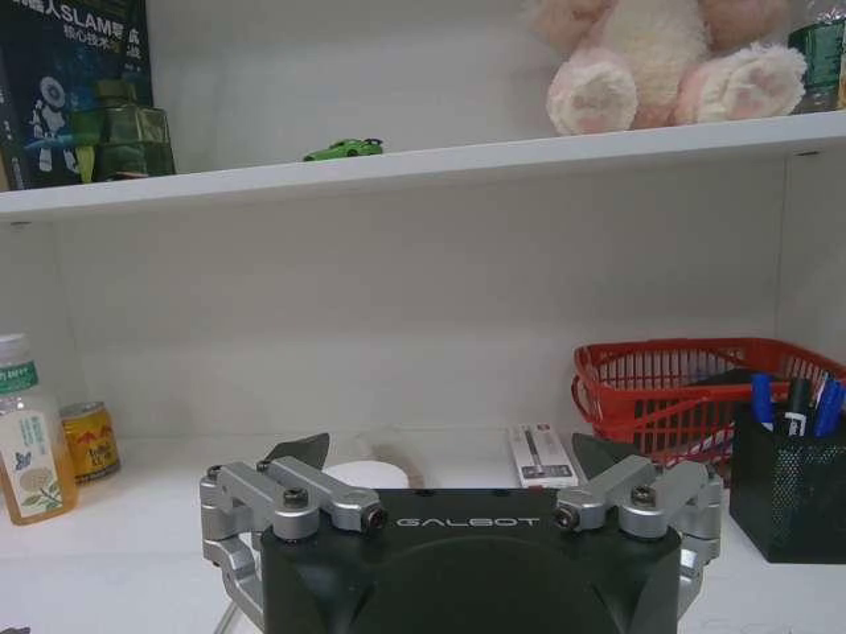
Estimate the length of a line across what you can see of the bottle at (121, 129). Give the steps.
Actual size ≈ 9.9 cm
Edge pixels: (74, 137), (166, 123)
Size in pixels = sqrt((166 - 74)^2 + (137 - 123)^2) = 93 px
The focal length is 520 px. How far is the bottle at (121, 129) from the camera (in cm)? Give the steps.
Depth = focal length * actual size / size in pixels = 520 * 9.9 / 93 = 55.4 cm
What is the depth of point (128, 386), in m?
0.770
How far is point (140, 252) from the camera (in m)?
0.718
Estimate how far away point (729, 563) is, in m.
0.418
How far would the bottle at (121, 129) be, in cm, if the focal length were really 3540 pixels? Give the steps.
Depth = focal length * actual size / size in pixels = 3540 * 9.9 / 93 = 376.8 cm
